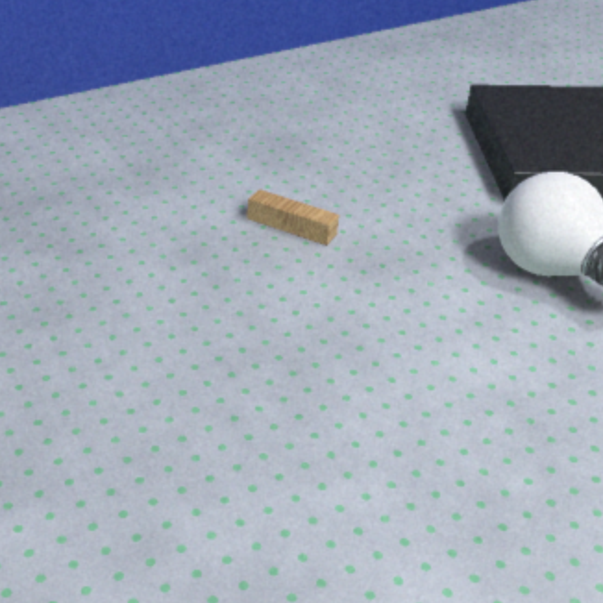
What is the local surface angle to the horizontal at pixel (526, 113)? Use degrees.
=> About 0 deg.
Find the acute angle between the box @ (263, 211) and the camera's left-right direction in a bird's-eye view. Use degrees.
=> About 28 deg.
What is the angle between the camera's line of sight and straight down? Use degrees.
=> About 53 deg.
